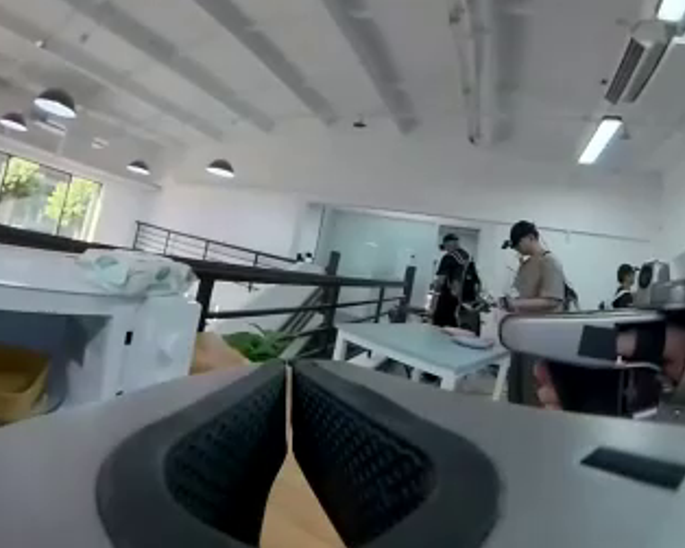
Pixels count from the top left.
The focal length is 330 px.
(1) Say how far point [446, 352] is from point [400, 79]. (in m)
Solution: Approximately 3.649 meters.
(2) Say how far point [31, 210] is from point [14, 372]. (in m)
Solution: Approximately 6.039 meters.
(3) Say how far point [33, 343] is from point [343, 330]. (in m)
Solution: Approximately 1.715 meters.
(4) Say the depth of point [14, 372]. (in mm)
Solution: 406 millimeters, roughly.
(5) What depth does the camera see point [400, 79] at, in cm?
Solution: I'd estimate 394.3 centimeters.
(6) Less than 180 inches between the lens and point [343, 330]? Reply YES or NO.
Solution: YES
